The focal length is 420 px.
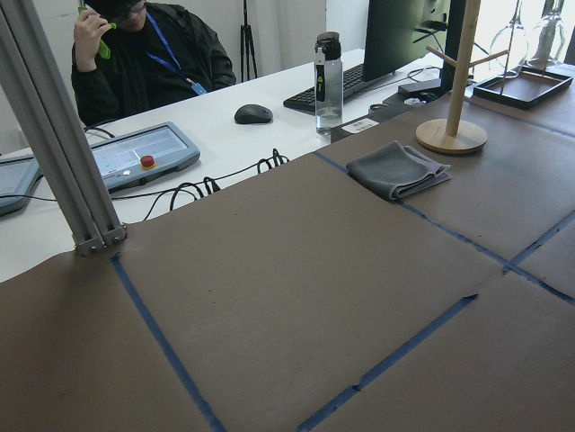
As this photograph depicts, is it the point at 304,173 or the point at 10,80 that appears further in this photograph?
the point at 304,173

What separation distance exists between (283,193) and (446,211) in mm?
244

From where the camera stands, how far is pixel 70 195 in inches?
20.82

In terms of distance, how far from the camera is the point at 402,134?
755 mm

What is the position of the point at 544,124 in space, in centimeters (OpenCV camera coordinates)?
(45.9, -16.7, 74.3)

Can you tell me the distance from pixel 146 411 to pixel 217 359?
0.280ft

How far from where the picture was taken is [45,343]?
49.1 centimetres

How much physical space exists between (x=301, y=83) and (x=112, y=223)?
2.463 feet

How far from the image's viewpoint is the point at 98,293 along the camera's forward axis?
53.8 cm

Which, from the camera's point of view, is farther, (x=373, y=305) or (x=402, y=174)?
(x=402, y=174)

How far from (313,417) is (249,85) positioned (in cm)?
98.1

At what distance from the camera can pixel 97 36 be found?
3.454 ft

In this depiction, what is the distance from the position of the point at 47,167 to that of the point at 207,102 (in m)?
0.687

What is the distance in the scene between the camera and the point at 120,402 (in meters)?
0.430

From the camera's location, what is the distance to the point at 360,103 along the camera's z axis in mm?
1066

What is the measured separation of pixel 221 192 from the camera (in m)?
0.676

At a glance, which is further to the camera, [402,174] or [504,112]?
[504,112]

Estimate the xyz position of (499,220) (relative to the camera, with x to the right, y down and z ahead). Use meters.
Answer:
(0.293, 0.003, 0.577)

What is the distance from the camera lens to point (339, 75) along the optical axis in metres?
0.898

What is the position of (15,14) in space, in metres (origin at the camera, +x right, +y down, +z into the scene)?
(-0.265, -0.198, 0.404)

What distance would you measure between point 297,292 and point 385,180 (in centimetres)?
25.2

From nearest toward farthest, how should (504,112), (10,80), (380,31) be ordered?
(10,80)
(504,112)
(380,31)

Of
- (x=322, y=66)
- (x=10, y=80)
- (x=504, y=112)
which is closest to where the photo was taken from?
(x=10, y=80)
